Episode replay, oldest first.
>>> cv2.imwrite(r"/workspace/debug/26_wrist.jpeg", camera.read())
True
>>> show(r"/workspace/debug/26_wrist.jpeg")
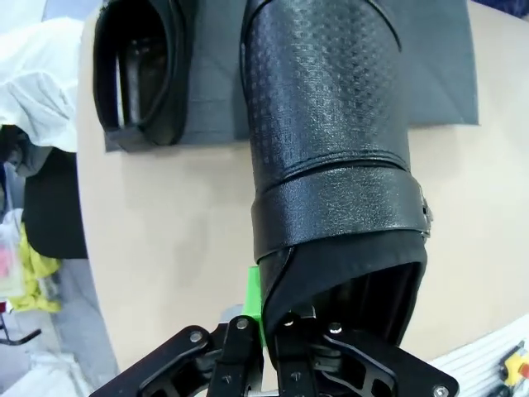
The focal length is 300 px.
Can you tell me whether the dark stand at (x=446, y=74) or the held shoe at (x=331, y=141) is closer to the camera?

It's the held shoe.

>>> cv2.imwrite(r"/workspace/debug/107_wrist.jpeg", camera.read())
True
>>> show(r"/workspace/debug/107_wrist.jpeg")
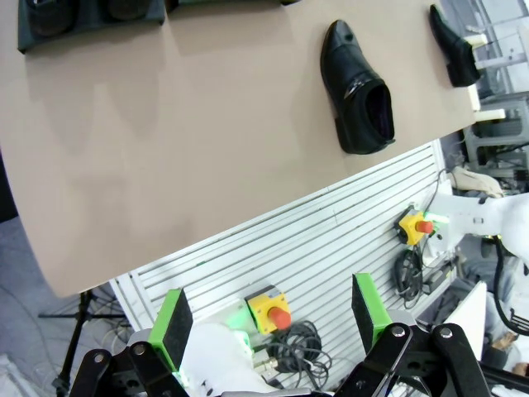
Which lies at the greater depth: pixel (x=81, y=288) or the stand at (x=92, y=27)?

pixel (x=81, y=288)

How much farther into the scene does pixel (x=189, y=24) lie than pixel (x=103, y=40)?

I'd say 5.5 cm.

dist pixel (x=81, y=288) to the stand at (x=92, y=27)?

Just about 36.9 cm.

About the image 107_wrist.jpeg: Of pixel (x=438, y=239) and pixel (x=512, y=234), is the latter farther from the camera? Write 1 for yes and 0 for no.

0

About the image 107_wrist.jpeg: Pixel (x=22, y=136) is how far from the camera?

About 31.8 cm from the camera.

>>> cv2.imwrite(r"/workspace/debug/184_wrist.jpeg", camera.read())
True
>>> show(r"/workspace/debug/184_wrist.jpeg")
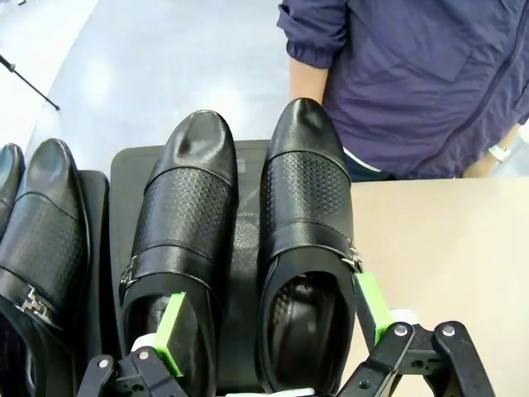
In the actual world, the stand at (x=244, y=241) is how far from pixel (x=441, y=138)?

Approximately 33.0 cm.

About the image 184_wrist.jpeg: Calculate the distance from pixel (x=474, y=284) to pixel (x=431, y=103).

Estimated: 27.7 cm.

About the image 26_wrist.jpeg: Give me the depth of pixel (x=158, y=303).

34.6 cm.

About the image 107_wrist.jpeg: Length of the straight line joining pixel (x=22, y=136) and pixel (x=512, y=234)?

Approximately 103.4 cm.

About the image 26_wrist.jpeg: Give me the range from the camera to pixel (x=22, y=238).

I'd estimate 102.3 cm.

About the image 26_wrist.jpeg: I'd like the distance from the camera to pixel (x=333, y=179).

Roughly 9.2 cm from the viewpoint.

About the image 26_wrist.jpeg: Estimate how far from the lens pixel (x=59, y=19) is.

The depth is 43.8 cm.

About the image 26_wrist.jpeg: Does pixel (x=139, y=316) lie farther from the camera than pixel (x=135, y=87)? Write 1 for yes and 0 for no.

1

